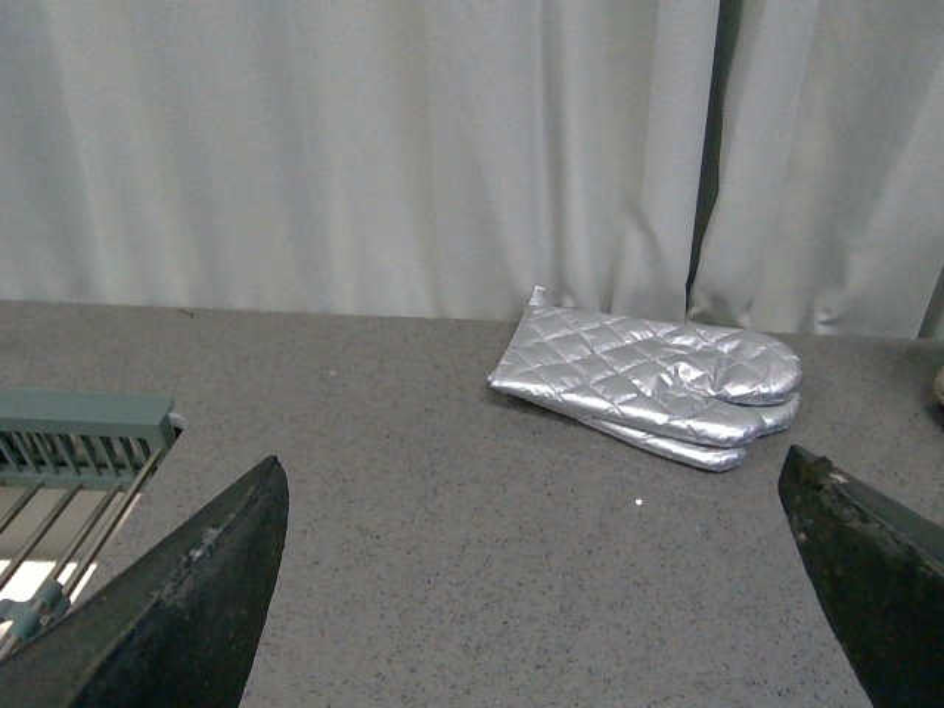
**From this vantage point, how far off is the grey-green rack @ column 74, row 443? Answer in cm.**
48.9 cm

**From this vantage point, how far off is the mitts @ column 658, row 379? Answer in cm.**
51.0 cm

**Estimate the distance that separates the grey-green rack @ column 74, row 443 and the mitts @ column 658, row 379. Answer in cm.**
49.8 cm

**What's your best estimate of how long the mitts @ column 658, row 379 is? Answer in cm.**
25.5 cm

